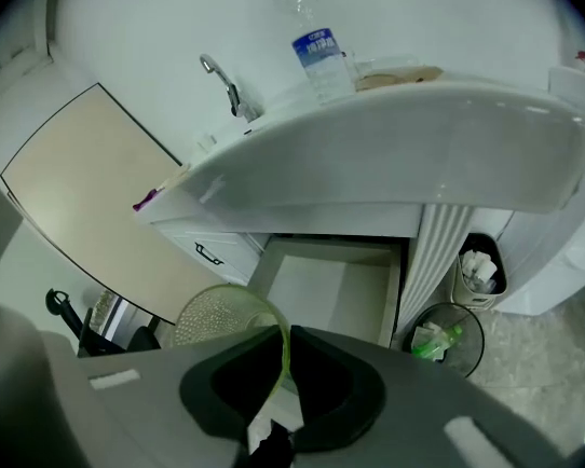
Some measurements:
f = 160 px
Prompt: How far off is the spot at pixel column 391, row 279 from the open drawer near column 327, row 280? A rough figure will do. If it isn't there, say 'missing'.
Response: 12 centimetres

Prompt: Distance of the spot at pixel column 283, row 291 from the lens? A rough figure will do.
Response: 32 centimetres

Prompt: Distance of the spot at pixel column 364, row 276 relative to the spot at pixel column 161, row 123? A rough figure will do.
Response: 121 centimetres

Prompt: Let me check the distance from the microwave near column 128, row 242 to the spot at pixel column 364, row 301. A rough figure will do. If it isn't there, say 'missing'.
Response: missing

